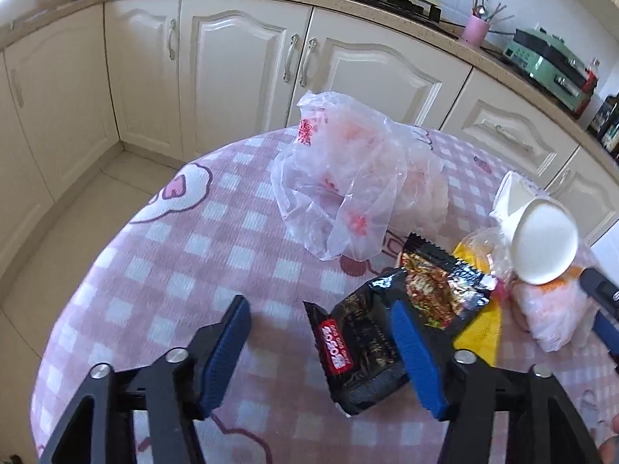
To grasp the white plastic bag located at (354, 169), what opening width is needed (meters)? 0.113 meters
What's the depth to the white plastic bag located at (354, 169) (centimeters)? 14.9 centimeters
